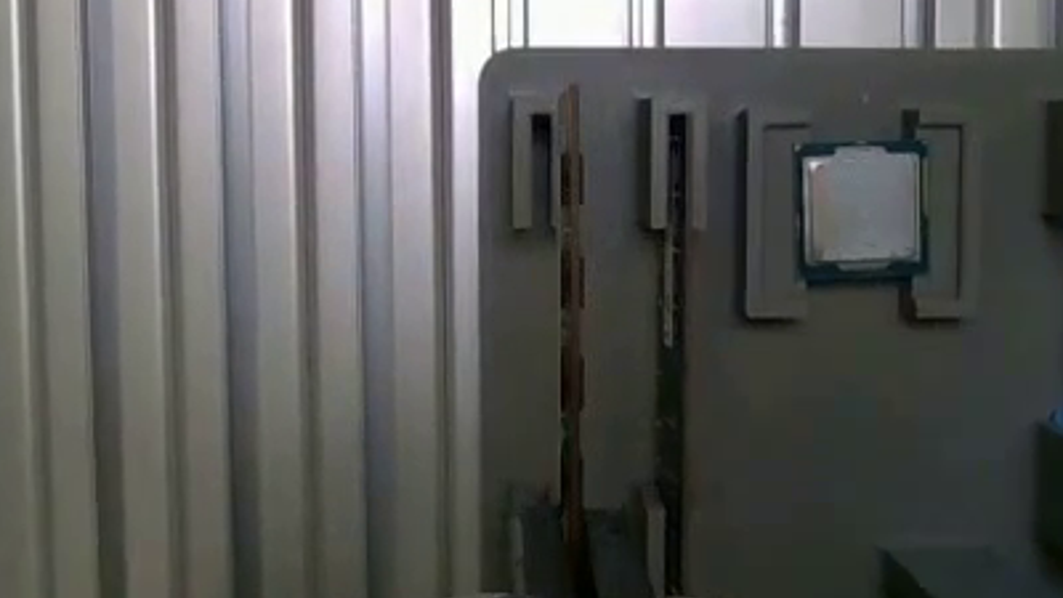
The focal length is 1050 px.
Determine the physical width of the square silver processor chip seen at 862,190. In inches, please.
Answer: 1.3 inches
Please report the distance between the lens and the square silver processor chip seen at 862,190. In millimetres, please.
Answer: 284 millimetres
